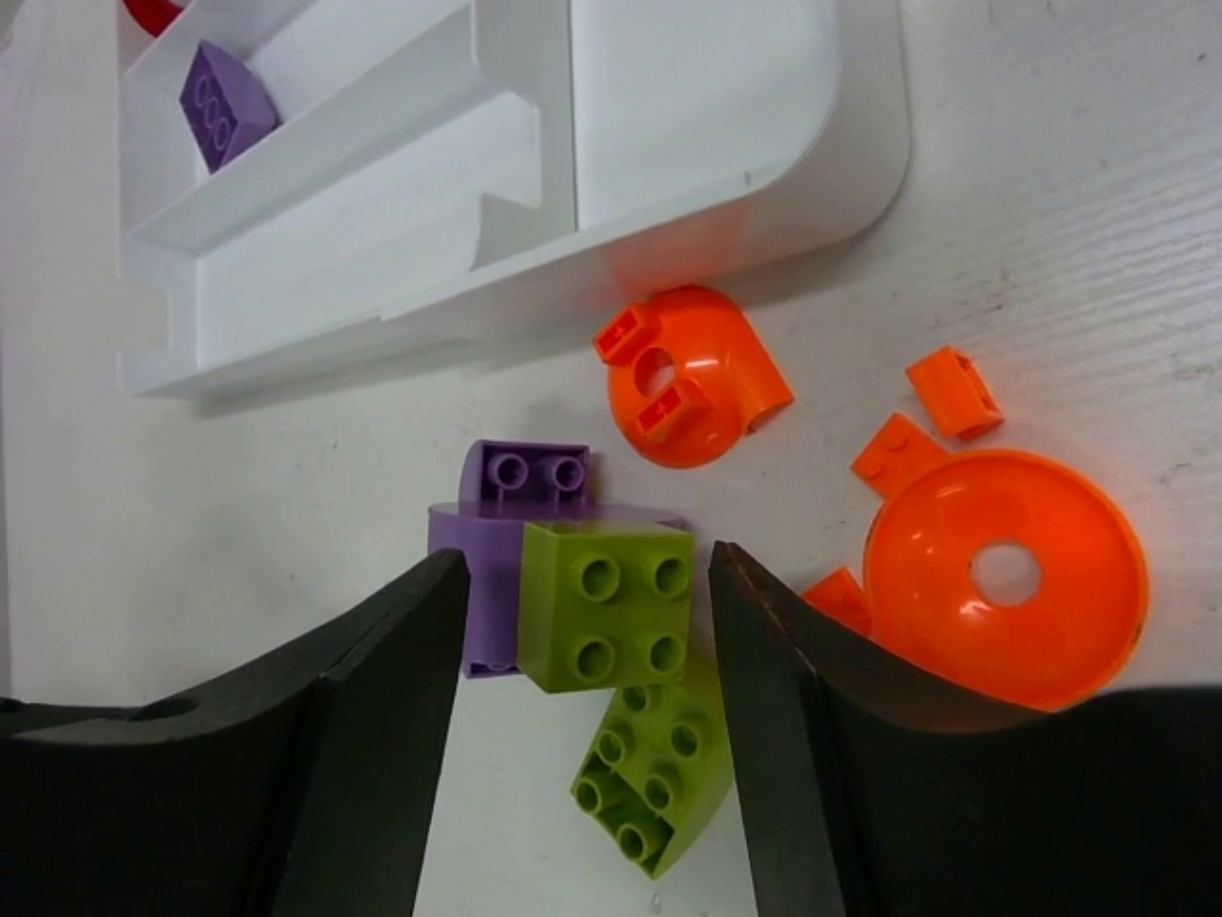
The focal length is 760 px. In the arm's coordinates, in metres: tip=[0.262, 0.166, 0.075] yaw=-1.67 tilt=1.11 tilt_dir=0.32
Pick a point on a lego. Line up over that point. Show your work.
Lego: pixel (604, 606)
Spot straight below the gripper: (588, 561)
Gap right in the picture ~ 0.011 m
Gap up in the picture ~ -0.007 m
Picture right, in the arm's axes = (cos(yaw), sin(yaw)) = (cos(-1.67), sin(-1.67)) = (-0.099, -0.995)
Picture up, in the arm's axes = (-sin(yaw), cos(yaw)) = (0.995, -0.099)
Move = gap right * picture right + gap up * picture up = 0.011 * (-0.099, -0.995) + (-0.007) * (0.995, -0.099) = (-0.008, -0.010) m
Goal = tip + move = (0.262, 0.166) + (-0.008, -0.010) = (0.254, 0.156) m
Length of the move = sqrt((-0.008)**2 + (-0.010)**2) = 0.013 m
Lined up before the move (within 0.02 m)? 0.013 < 0.02, so yes
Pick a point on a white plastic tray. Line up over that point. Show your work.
White plastic tray: pixel (485, 170)
Spot straight below the gripper: (588, 561)
Gap right in the picture ~ -0.081 m
Gap up in the picture ~ 0.123 m
Picture right, in the arm's axes = (cos(yaw), sin(yaw)) = (cos(-1.67), sin(-1.67)) = (-0.099, -0.995)
Picture up, in the arm's axes = (-sin(yaw), cos(yaw)) = (0.995, -0.099)
Move = gap right * picture right + gap up * picture up = -0.081 * (-0.099, -0.995) + 0.123 * (0.995, -0.099) = (0.130, 0.068) m
Goal = tip + move = (0.262, 0.166) + (0.130, 0.068) = (0.392, 0.234) m
Length of the move = sqrt(0.130**2 + 0.068**2) = 0.147 m
Lined up before the move (within 0.02 m)? 0.147 >= 0.02, so no
